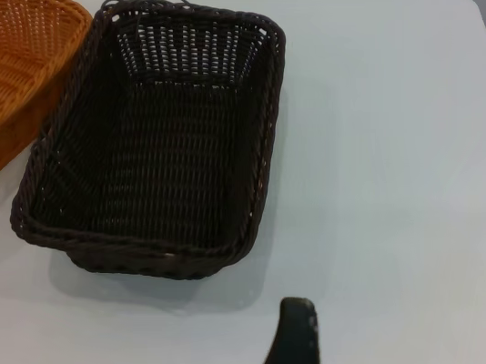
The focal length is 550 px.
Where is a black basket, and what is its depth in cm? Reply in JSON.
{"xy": [163, 136], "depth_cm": 60.8}
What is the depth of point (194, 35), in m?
0.62
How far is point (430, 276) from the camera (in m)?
0.52
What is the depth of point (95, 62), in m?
0.56
